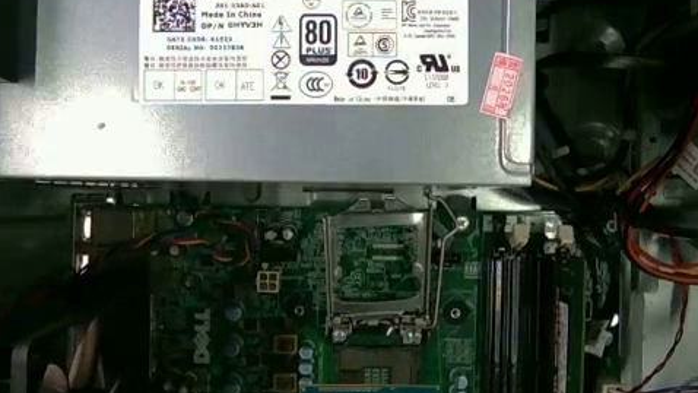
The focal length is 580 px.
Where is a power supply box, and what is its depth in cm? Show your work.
Pixel: (295, 16)
Edges: (38, 11), (533, 16)
Apparent size = sqrt((533 - 38)^2 + (16 - 11)^2) = 495 px
Real size: about 11.7 cm
Distance = focal length * real size / apparent size = 580 * 11.7 / 495 = 13.7 cm
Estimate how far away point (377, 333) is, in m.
0.28
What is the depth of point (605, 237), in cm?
26.9
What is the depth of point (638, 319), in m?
0.28
